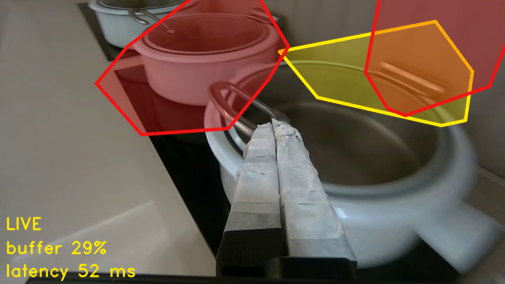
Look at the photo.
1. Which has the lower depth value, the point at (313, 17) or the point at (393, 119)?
The point at (393, 119)
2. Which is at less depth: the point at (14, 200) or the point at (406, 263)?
The point at (406, 263)
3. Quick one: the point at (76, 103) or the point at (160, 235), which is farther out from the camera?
The point at (76, 103)
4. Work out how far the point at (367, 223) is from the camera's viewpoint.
23.5 cm
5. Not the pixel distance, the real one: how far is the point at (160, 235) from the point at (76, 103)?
43.9 cm
